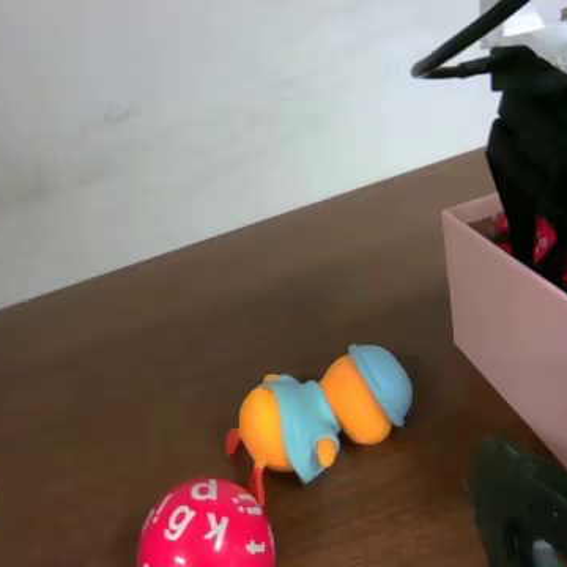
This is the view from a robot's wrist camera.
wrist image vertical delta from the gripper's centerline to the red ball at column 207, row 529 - Down: 11.3 cm
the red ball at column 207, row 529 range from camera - 21.2 cm
